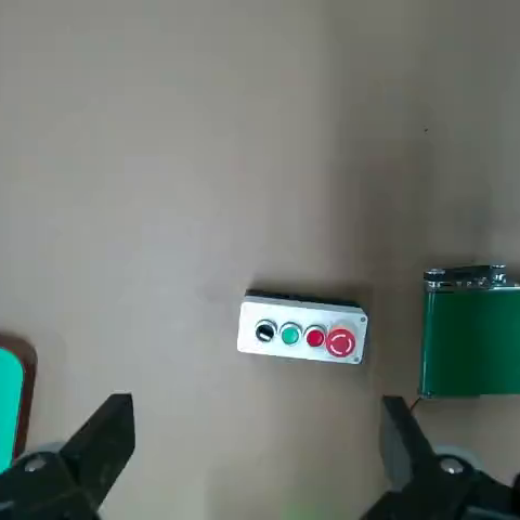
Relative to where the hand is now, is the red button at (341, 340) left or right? Right
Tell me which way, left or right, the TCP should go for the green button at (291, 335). Right
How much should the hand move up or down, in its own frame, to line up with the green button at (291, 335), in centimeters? Down 9.0 centimeters
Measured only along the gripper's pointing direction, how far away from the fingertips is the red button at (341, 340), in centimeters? 38.3 centimeters
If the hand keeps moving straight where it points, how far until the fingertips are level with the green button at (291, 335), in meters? 0.389 meters
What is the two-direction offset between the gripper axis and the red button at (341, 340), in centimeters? Right 7.9 centimeters / down 9.5 centimeters
